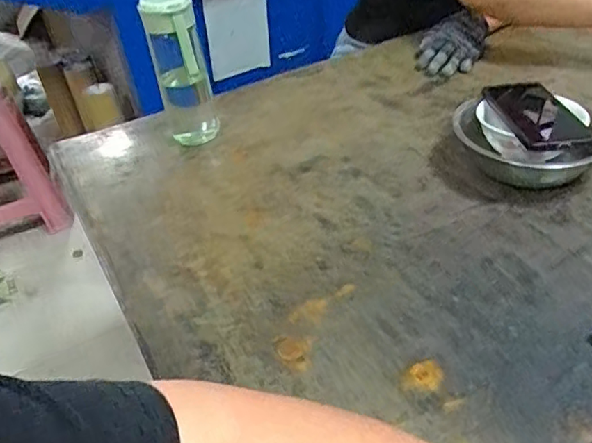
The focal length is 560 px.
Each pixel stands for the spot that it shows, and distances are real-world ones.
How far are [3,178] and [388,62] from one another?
148.8 centimetres

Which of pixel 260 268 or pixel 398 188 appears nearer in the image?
pixel 260 268

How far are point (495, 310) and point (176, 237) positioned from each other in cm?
35.7

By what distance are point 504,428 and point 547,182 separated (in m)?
0.337

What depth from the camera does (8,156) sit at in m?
1.794

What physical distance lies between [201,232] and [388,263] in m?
0.222

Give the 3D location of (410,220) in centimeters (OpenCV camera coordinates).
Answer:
(13.1, -0.1, 63.4)

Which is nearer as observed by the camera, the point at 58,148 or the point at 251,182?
the point at 251,182

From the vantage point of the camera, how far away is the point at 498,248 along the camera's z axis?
1.905 feet

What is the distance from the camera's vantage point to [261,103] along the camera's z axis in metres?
0.898

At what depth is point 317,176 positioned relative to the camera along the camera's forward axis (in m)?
0.727

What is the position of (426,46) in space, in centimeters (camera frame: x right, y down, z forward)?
(22.7, -30.5, 95.7)

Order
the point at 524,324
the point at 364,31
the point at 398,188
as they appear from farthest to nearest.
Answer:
the point at 364,31 > the point at 398,188 > the point at 524,324

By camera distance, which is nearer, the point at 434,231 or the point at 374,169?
the point at 434,231

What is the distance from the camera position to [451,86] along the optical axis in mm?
881

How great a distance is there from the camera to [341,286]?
55.9 centimetres

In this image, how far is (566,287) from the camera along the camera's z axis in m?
0.532

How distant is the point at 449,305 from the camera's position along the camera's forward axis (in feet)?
1.730

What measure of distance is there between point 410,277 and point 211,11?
128.1cm

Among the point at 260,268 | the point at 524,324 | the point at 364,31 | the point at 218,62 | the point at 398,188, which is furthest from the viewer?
the point at 218,62

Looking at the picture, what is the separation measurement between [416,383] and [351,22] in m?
0.968

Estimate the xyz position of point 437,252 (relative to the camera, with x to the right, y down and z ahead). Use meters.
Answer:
(0.151, 0.033, 0.586)

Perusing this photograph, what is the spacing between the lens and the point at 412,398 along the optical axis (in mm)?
448
